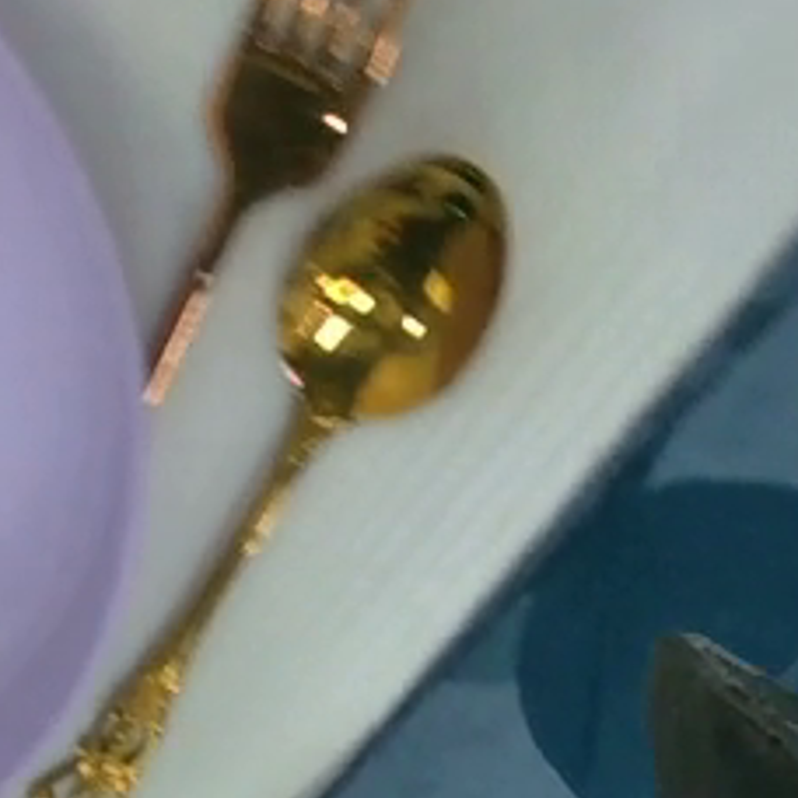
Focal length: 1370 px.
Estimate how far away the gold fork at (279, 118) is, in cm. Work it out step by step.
Physical size ≈ 2.3 cm
Endpoints: (219, 99), (345, 139)
Size in the image = √((345 - 219)² + (139 - 99)²) = 132 px
Depth = focal length · physical size / size in the image = 1370 · 2.3 / 132 = 23.9 cm
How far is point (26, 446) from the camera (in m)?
0.252
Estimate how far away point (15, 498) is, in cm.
25.6
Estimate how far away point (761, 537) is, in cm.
23.7
